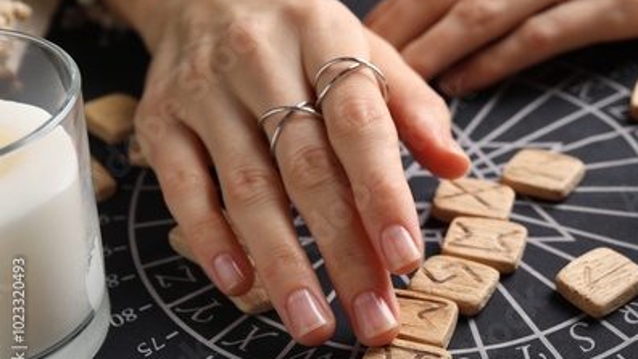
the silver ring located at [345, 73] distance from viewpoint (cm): 45.5
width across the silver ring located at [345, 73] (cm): 2.1
